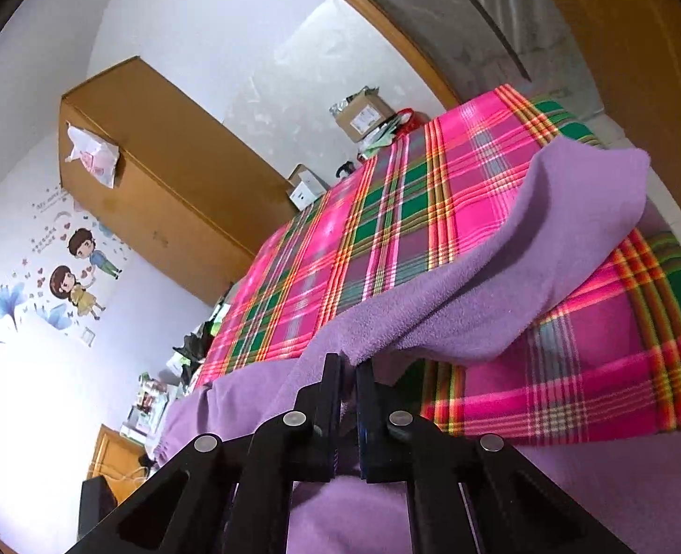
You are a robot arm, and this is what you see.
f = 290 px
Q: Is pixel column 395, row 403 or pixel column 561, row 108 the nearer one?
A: Pixel column 395, row 403.
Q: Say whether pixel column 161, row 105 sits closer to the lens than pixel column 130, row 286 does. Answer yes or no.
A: Yes.
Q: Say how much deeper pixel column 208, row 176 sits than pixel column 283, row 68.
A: 0.169 m.
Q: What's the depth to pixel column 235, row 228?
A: 1.289 m.
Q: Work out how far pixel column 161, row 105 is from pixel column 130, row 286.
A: 1.131 m.
